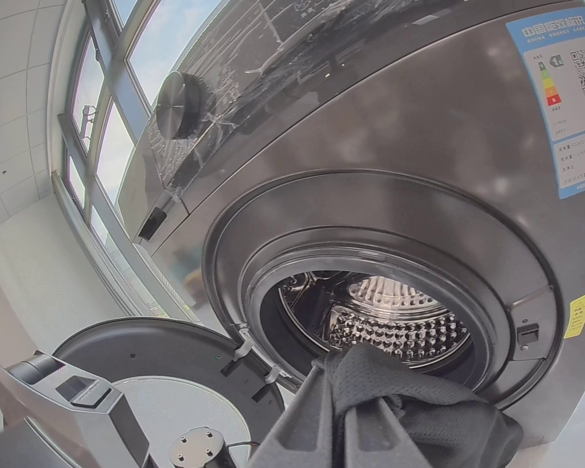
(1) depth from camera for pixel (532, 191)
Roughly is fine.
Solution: About 9 cm from the camera.
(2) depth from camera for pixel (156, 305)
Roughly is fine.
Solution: About 246 cm from the camera.
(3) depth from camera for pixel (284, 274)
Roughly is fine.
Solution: About 23 cm from the camera.
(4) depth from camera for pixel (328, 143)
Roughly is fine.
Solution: About 14 cm from the camera.
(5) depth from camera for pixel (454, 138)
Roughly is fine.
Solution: About 10 cm from the camera.
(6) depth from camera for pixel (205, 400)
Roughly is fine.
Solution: About 31 cm from the camera.
